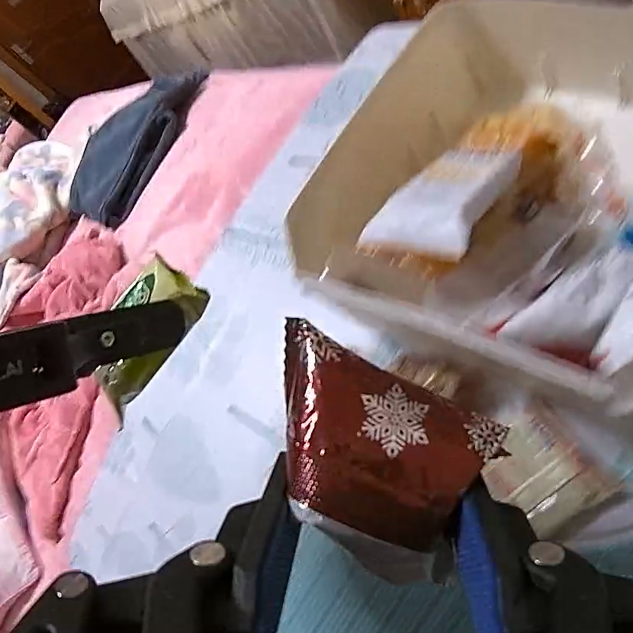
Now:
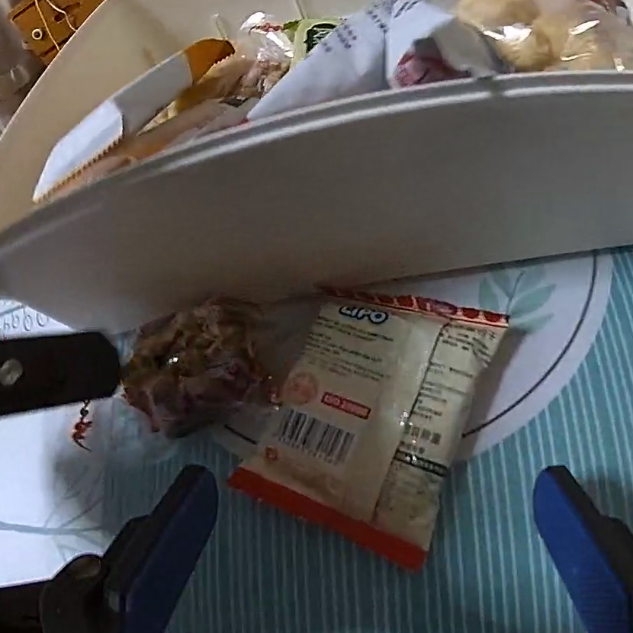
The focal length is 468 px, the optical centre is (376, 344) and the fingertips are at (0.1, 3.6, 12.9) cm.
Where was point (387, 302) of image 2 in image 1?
[558, 436]
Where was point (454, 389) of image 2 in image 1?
[562, 512]
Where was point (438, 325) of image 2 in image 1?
[574, 472]
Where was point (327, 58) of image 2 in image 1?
[569, 305]
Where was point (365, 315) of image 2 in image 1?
[541, 435]
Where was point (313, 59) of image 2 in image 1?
[560, 299]
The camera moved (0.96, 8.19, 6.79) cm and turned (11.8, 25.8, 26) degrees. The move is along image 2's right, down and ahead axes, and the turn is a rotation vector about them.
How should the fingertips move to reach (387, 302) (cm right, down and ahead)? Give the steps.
Match in image 1: (558, 436)
Lens distortion: significant, but it mostly cancels in the depth
Without the rotation = (558, 436) rotated by (-11.8, -25.8, -26) degrees = (390, 486)
Parallax in y = 486 - 302 = 184 px
Pixels from centre = 486 - 344 = 142 px
Depth = (focal length * move down - pixels from centre * move ahead) / parallax = (468 * 8.19 - 142 * 6.79) / 184 = (3832.92 - 964.18) / 184 = 2868.74 / 184 = 15.6 cm
Right of the camera = (x - centre x) * depth / focal length = (387 - 376) * 15.6 / 468 = 0.4 cm
Down from the camera = (y - centre y) * depth / focal length = (302 - 344) * 15.6 / 468 = -1.4 cm
Offset = (right, down, depth) - fingertips = (0.4, -1.4, 15.6) - (0.1, 3.6, 12.9) = (0.3, -5.0, 2.7) cm
Would closing now pinch that exact spot? no
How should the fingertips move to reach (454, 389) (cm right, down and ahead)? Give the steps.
Match in image 1: (562, 512)
Lens distortion: significant, but it mostly cancels in the depth
Without the rotation = (562, 512) rotated by (-11.8, -25.8, -26) degrees = (428, 551)
Parallax in y = 551 - 389 = 162 px
Pixels from centre = 551 - 344 = 207 px
Depth = (focal length * move down - pixels from centre * move ahead) / parallax = (468 * 8.19 - 207 * 6.79) / 162 = (3832.92 - 1405.53) / 162 = 2427.39 / 162 = 15.0 cm
Right of the camera = (x - centre x) * depth / focal length = (454 - 376) * 15.0 / 468 = 2.5 cm
Down from the camera = (y - centre y) * depth / focal length = (389 - 344) * 15.0 / 468 = 1.4 cm
Offset = (right, down, depth) - fingertips = (2.5, 1.4, 15.0) - (0.1, 3.6, 12.9) = (2.4, -2.2, 2.1) cm
Would closing now pinch that exact spot? no
